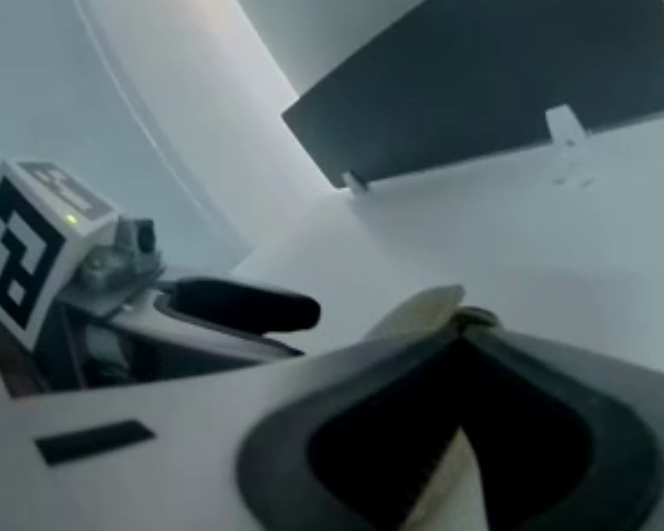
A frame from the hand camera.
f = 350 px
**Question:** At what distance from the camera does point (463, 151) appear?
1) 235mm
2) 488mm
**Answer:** 2

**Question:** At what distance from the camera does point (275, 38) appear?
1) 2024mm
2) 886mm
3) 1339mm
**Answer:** 2

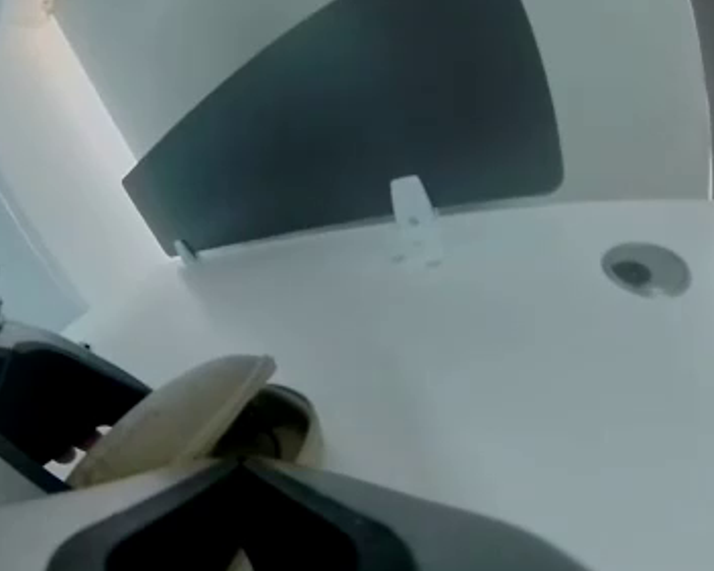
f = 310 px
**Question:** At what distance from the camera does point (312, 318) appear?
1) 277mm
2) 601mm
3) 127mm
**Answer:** 1

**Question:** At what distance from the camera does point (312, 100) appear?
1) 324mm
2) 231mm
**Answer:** 1

